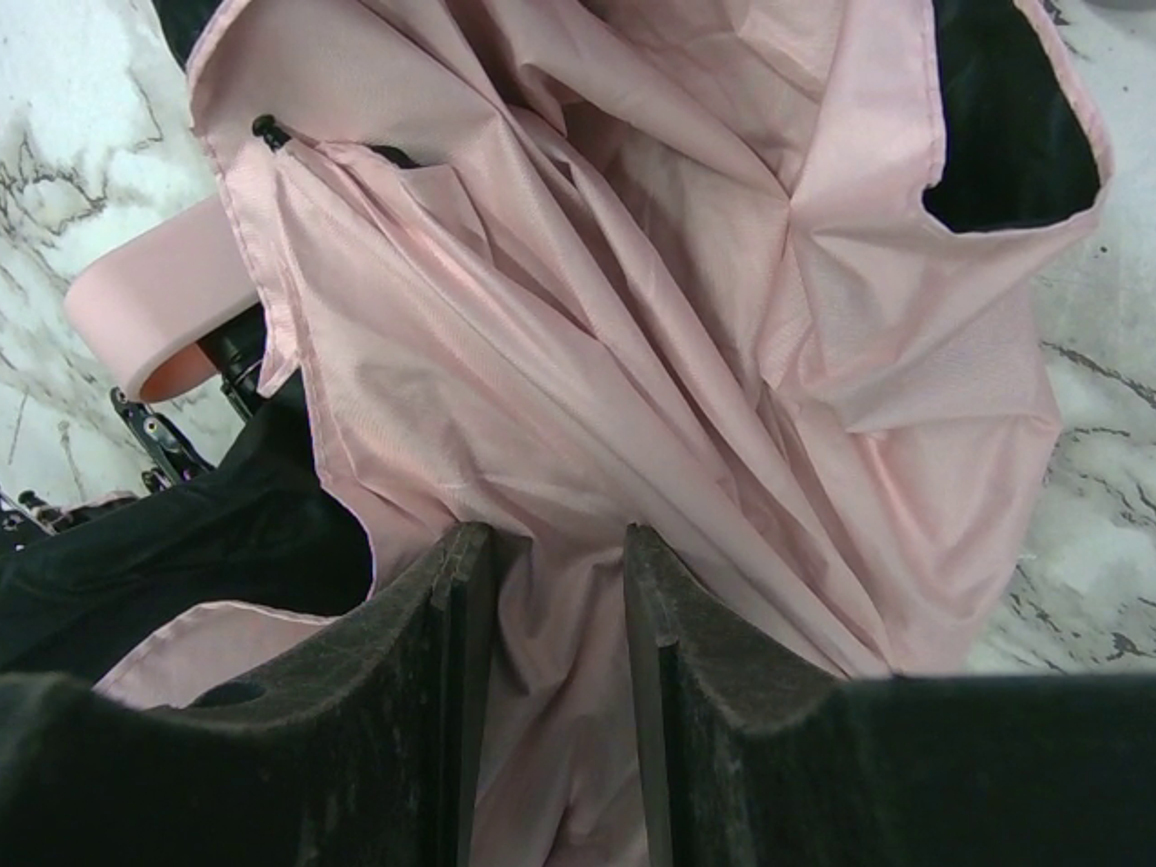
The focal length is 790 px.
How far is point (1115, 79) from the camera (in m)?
0.124
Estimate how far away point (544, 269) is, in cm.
12.0
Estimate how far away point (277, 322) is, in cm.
13.2
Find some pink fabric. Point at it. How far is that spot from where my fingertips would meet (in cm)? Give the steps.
Where the fingertips would meet: pixel (556, 541), depth: about 14.9 cm
Pink fabric: pixel (646, 318), depth: about 12.5 cm
Forward = object depth - fingertip depth = 12.5 - 14.9 = -2.4 cm
Right of the fingertips: about 1.5 cm
Down from the fingertips: about -3.8 cm
Total distance = sqrt(forward^2 + right^2 + down^2) = sqrt((-2.4)^2 + 1.5^2 + (-3.8)^2) = 4.7 cm
